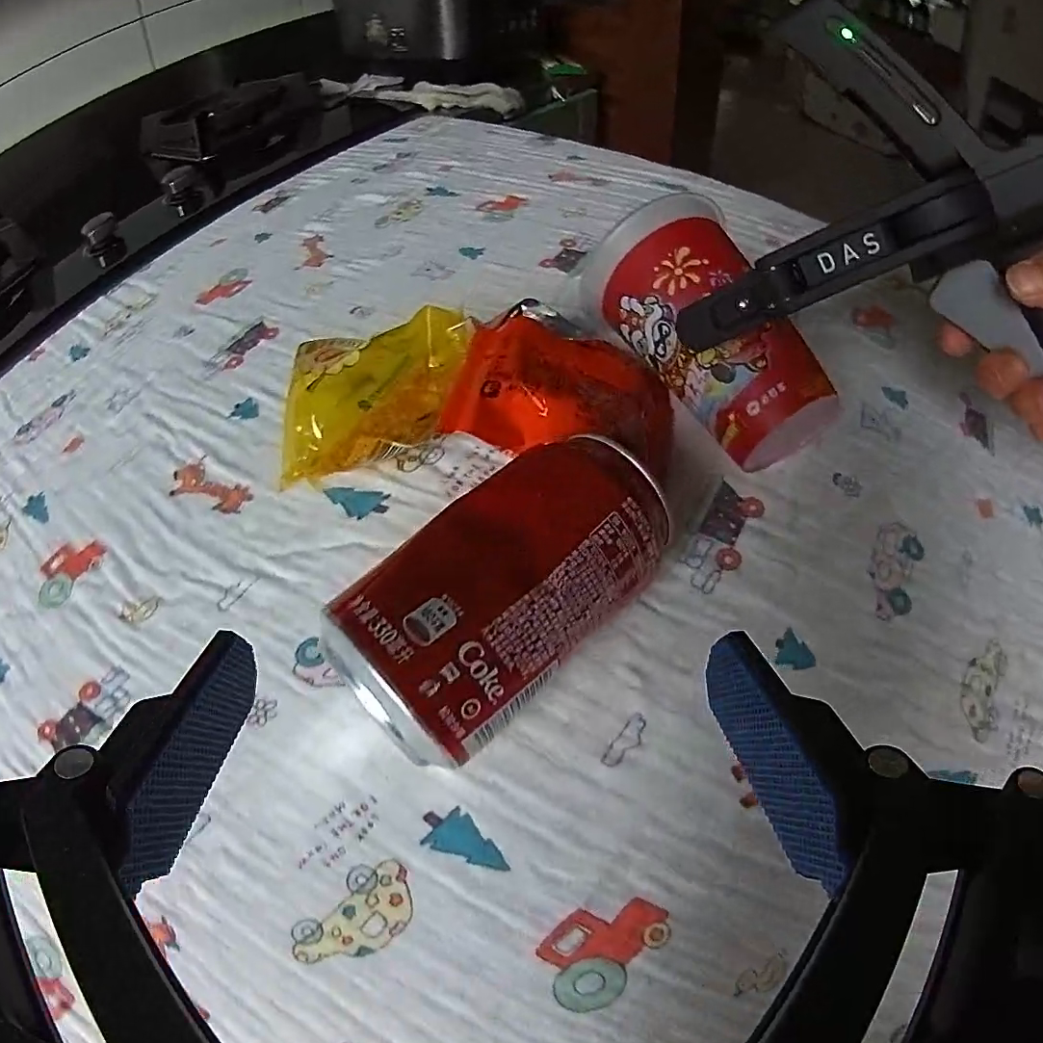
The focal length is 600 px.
**Question:** Test: the crushed red Coke can at (457,627) width greater than 11 cm? Format: JSON
**Answer:** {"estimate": false}

**Question:** How far from the red printed paper cup at (763,397) is the crushed red Coke can at (457,627), in centimeters? A rough figure will do. Format: JSON
**Answer:** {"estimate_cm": 15}

**Question:** How far away does the crushed red Coke can at (457,627) sit from the point where this was shot, in centimeters? A rough figure will do. Format: JSON
**Answer:** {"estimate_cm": 16}

